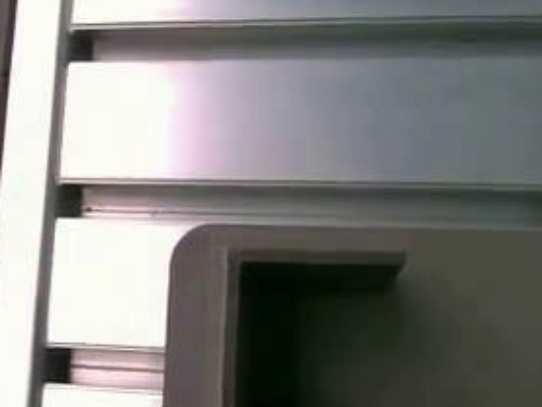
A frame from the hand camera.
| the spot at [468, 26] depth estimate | 180mm. |
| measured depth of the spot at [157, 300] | 168mm. |
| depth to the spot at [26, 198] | 172mm. |
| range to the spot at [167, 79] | 178mm. |
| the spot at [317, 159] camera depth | 176mm. |
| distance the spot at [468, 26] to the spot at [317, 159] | 44mm. |
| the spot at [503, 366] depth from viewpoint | 153mm. |
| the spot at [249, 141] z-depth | 176mm. |
